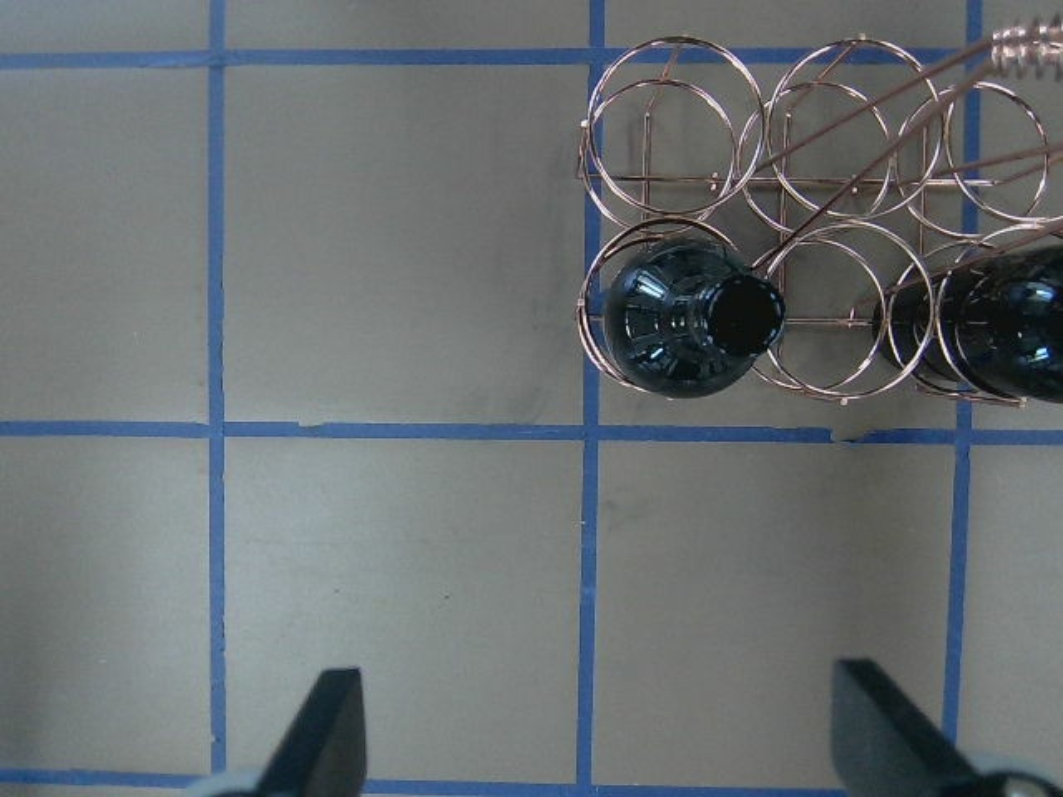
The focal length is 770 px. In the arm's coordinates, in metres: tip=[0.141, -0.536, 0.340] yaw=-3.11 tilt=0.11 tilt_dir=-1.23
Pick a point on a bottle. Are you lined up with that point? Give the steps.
Bottle: at (688, 319)
Going straight down, the gripper lands at: (573, 492)
Gap right in the image ~ 0.038 m
Gap up in the image ~ 0.085 m
Image right, in the arm's axes = (cos(yaw), sin(yaw)) = (cos(-3.11), sin(-3.11)) = (-1.000, -0.032)
Image up, in the arm's axes = (-sin(yaw), cos(yaw)) = (0.032, -1.000)
Move = gap right * image right + gap up * image up = 0.038 * (-1.000, -0.032) + 0.085 * (0.032, -1.000) = (-0.035, -0.086) m
New position = tip + move = (0.141, -0.536) + (-0.035, -0.086) = (0.106, -0.622) m
Length of the move = sqrt((-0.035)**2 + (-0.086)**2) = 0.093 m
Lined up (within 0.02 m)? 0.093 >= 0.02, so no
